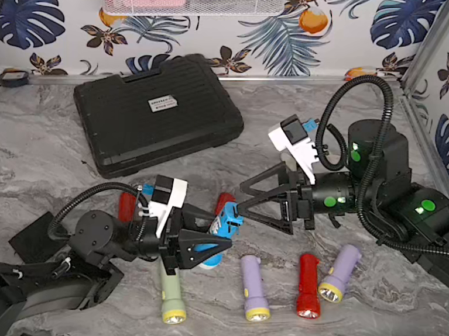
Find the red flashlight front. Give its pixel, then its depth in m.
(309, 304), 0.823 m
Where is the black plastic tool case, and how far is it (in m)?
(134, 120), 1.068 m
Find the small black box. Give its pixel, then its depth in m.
(23, 242), 0.897 m
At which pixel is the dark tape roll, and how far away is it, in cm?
(14, 78), 123.1 cm
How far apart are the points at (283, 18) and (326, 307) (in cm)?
69.0
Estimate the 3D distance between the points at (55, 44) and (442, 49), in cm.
103.0
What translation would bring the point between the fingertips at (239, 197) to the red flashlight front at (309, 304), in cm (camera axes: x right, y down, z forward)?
15.7, 23.1, 17.7
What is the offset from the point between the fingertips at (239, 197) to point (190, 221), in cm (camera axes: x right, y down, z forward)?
-7.1, 4.4, 3.9
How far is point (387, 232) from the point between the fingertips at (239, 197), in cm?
20.2
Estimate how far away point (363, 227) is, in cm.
55.2
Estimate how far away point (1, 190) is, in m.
1.02
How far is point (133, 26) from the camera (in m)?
1.15
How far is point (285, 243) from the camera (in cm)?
93.7
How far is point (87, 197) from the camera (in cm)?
56.2
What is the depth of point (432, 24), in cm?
112.2
